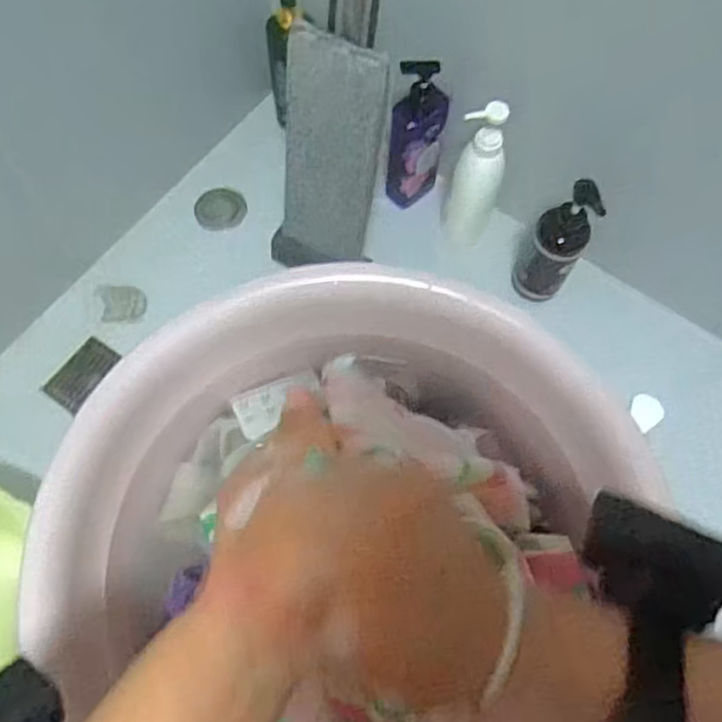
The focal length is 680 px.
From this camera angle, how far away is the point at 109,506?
1.516 feet

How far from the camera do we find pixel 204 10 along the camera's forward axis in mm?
931

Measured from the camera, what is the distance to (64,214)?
897mm

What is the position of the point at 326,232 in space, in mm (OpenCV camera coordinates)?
(-45, -169, 894)

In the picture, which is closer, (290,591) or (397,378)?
(290,591)

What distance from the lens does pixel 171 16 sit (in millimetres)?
909

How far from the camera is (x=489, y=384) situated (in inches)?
20.66

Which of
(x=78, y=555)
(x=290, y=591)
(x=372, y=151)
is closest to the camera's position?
(x=290, y=591)

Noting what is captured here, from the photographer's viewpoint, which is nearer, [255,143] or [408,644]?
[408,644]

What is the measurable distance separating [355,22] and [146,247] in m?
0.477

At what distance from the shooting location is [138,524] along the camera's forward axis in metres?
0.490

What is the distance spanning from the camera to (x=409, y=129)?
91.5 cm

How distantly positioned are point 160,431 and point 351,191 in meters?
0.429

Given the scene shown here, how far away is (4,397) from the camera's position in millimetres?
898

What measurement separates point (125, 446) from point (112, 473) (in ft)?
0.065

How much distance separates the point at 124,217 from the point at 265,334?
1.807ft

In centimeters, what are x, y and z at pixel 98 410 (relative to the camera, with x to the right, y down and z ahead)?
(-17.6, 3.3, 45.8)

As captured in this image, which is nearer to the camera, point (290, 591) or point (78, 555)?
point (290, 591)

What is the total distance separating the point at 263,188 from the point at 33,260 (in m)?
0.349

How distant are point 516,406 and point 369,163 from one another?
376 millimetres

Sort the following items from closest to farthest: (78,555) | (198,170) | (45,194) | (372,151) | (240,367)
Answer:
1. (78,555)
2. (240,367)
3. (372,151)
4. (45,194)
5. (198,170)

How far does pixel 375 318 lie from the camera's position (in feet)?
1.724

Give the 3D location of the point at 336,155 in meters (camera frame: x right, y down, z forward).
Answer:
(-0.028, -0.238, 0.789)
